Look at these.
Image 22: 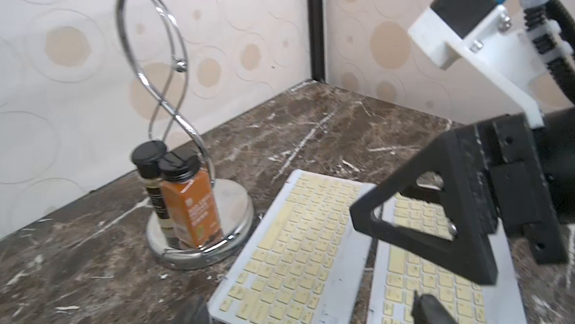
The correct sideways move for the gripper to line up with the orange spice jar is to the left.
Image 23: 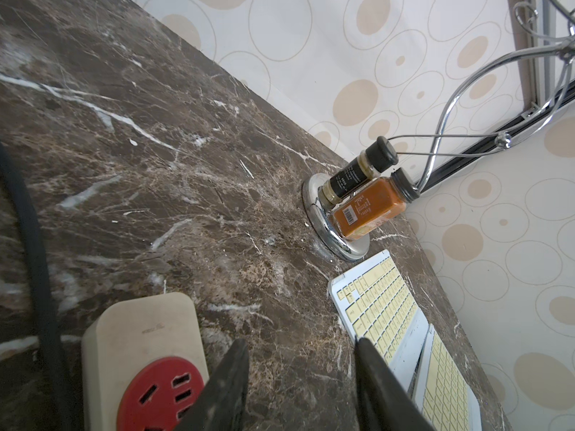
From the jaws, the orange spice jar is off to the right as seen in the photo.
